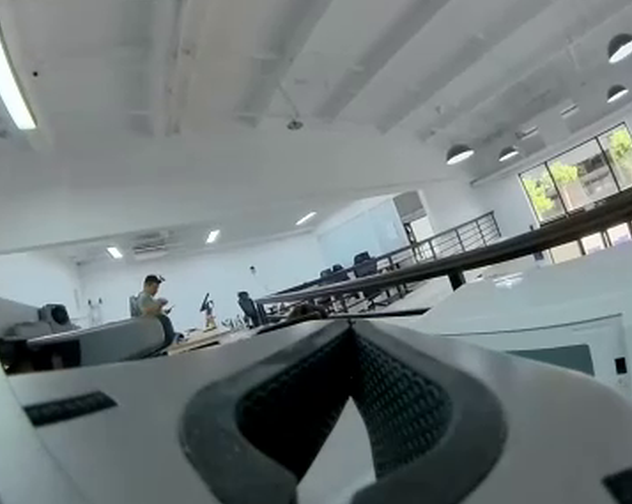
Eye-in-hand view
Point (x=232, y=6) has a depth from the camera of 6.5 ft.
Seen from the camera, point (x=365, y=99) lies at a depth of 14.1 ft.
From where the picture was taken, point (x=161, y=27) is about 6.1 ft away.
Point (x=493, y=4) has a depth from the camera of 7.5 ft.
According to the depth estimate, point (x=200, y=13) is 5.8 ft from the camera.
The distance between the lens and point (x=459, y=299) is 1.8 ft.
